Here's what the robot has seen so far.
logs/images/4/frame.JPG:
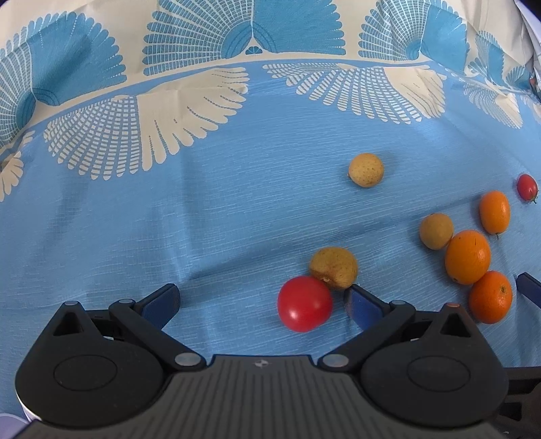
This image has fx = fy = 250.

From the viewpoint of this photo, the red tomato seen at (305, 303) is 4.8 in away.
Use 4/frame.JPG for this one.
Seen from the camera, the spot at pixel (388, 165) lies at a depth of 7.5 in.
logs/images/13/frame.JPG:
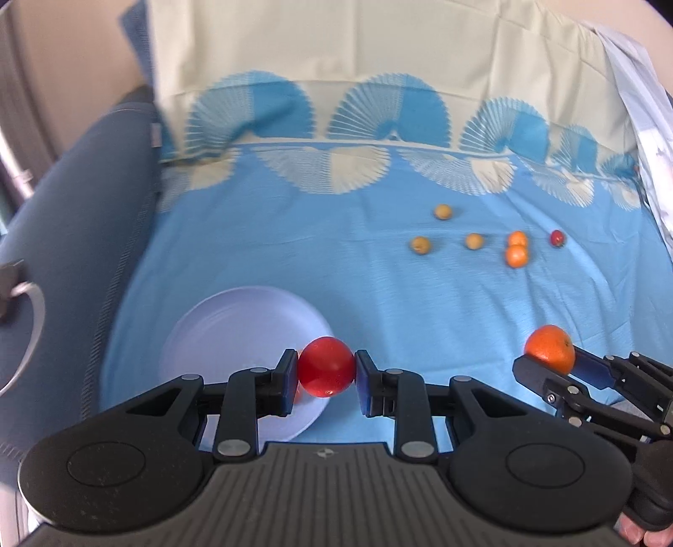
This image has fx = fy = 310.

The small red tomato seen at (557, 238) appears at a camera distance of 18.0 in.
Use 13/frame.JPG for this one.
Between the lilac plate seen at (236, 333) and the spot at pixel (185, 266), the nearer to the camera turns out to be the lilac plate seen at (236, 333).
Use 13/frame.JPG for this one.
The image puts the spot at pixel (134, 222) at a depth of 16.7 in.
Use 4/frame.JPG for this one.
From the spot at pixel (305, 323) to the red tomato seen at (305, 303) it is 0.4 in.
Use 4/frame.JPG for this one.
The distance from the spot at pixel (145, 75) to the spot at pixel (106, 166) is 5.7 in.
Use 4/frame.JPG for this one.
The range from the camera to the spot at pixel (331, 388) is 1.9 in.
